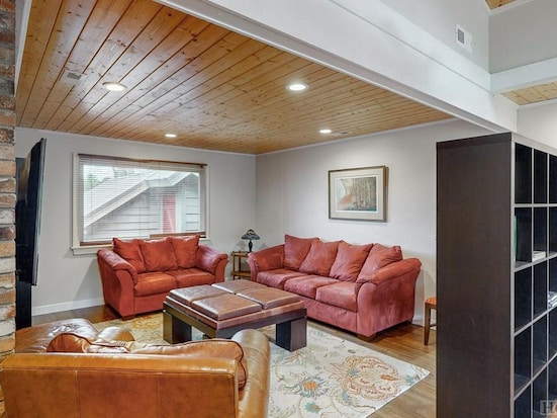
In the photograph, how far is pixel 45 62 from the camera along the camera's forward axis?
90.6 inches

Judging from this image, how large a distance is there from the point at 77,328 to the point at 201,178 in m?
3.84

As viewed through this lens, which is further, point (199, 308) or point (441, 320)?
point (199, 308)

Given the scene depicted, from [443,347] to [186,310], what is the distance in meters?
2.21

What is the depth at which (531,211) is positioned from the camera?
6.80 feet

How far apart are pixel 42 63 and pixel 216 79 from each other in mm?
1102

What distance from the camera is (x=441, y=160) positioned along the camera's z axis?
2058 millimetres

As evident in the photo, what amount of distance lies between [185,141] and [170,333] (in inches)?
110

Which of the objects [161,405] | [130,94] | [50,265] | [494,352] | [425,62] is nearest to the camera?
[161,405]

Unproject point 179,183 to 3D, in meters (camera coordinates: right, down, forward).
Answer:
(-1.61, -0.41, 5.83)

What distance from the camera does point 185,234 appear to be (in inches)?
231

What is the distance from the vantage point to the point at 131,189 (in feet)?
17.5

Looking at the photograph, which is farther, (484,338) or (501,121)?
(501,121)

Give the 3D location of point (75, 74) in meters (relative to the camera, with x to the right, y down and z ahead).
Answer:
(-1.41, -0.94, 2.50)

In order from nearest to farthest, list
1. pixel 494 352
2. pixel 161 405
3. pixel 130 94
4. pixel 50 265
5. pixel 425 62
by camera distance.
1. pixel 161 405
2. pixel 494 352
3. pixel 425 62
4. pixel 130 94
5. pixel 50 265

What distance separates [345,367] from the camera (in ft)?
10.1

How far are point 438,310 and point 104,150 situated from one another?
4.70 m

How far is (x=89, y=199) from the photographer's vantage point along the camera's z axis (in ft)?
16.3

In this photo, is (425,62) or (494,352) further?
(425,62)

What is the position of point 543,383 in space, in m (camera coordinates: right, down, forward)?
(1.80, 1.18, 2.40)

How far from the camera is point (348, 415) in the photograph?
2.41m

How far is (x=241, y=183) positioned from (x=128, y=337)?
438 cm

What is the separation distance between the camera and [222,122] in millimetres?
4028
